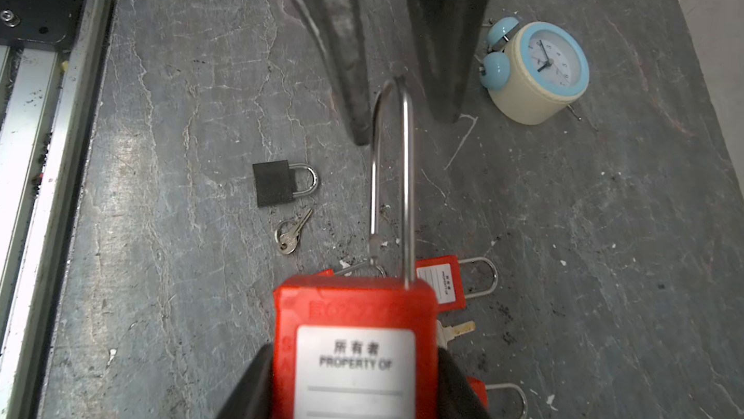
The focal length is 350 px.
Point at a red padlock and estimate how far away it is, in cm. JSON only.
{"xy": [356, 328], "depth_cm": 8.2}
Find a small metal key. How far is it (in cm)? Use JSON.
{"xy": [287, 239], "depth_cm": 27.3}
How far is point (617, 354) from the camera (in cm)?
32.8
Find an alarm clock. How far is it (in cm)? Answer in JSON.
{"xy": [536, 68], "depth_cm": 33.6}
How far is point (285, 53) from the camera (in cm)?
32.0
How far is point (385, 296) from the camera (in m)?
0.084
